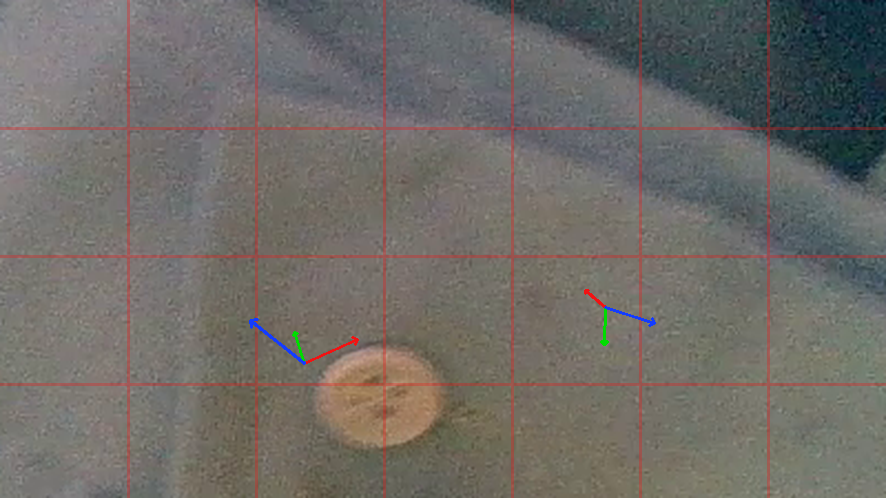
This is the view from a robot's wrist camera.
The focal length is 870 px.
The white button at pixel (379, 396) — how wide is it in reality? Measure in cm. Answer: 1.1 cm.
